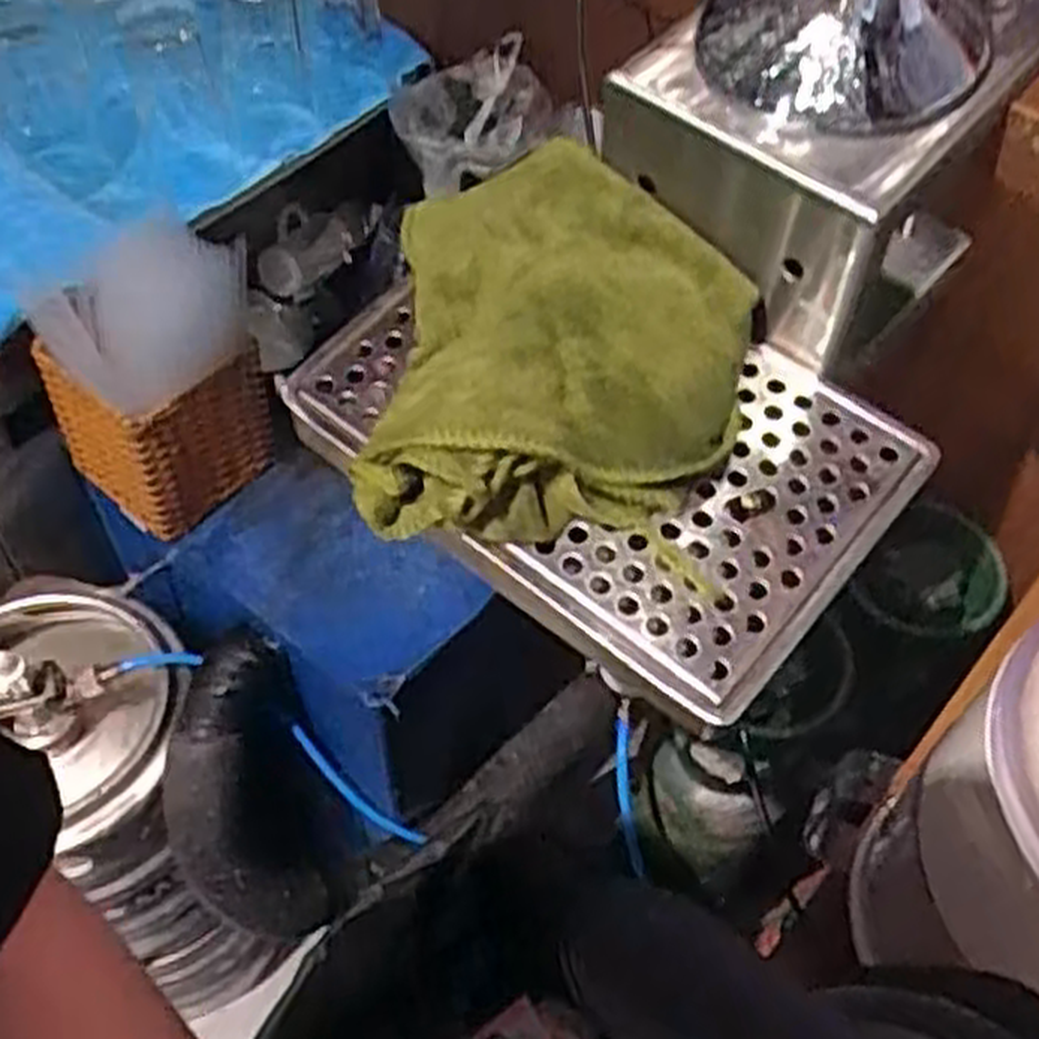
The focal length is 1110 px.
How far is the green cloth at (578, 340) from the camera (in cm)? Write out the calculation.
Opposite edges: (371, 432), (737, 432)
Actual span ≈ 15.3 cm
Span in pixels = 737 - 371 = 366 px
Distance = focal length × actual span / span in pixels = 1110 × 15.3 / 366 = 46.4 cm
